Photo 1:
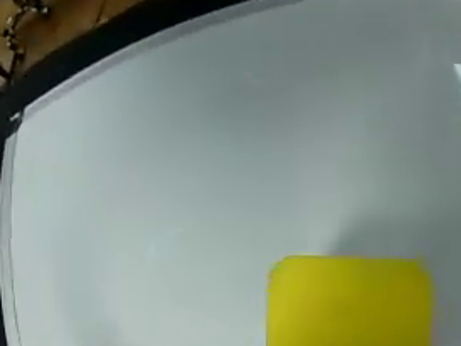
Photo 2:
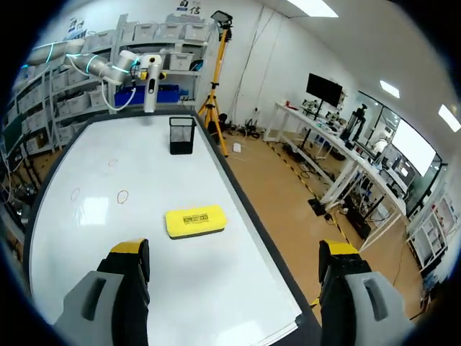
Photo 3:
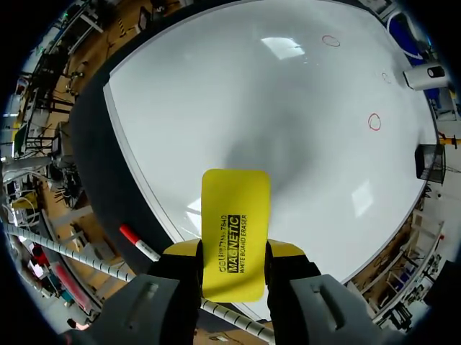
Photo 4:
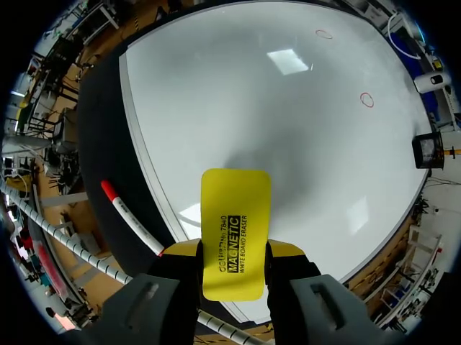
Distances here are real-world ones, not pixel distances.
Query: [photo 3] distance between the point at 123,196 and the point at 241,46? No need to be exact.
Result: 11 inches
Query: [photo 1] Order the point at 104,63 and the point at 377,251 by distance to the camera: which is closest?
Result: The point at 377,251
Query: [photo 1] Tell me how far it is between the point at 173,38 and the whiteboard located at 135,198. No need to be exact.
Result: 5 inches
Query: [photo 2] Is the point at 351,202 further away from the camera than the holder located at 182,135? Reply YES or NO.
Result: YES
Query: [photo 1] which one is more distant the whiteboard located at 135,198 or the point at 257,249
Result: The whiteboard located at 135,198
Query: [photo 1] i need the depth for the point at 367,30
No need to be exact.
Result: 8 inches
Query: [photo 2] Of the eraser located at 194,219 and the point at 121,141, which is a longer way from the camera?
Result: The point at 121,141
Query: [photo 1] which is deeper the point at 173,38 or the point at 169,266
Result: The point at 173,38
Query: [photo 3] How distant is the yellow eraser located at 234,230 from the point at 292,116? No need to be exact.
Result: 6 inches
